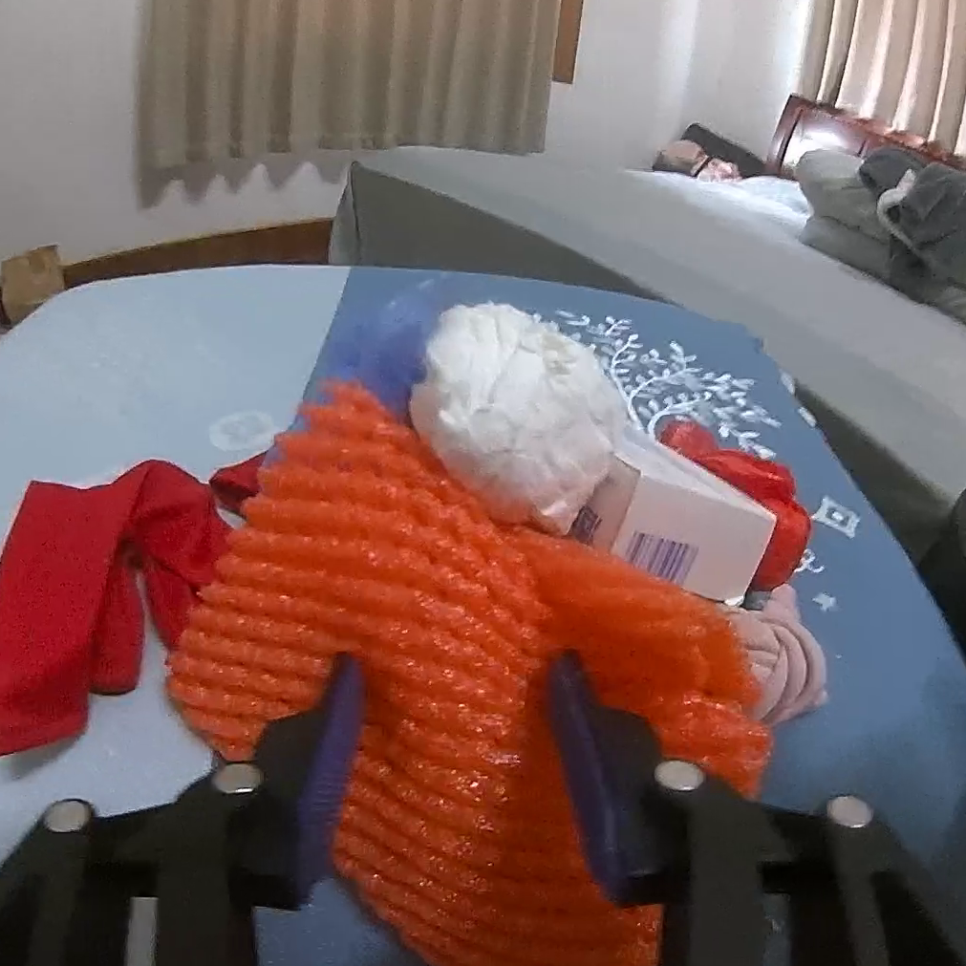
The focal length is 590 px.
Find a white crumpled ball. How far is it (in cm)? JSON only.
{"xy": [524, 419], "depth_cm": 11.8}
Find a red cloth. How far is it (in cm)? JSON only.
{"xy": [75, 591], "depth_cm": 14.3}
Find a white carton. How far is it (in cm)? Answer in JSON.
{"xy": [686, 525], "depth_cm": 13.7}
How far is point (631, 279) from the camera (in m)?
0.749
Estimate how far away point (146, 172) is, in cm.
152.1
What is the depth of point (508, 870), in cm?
10.0
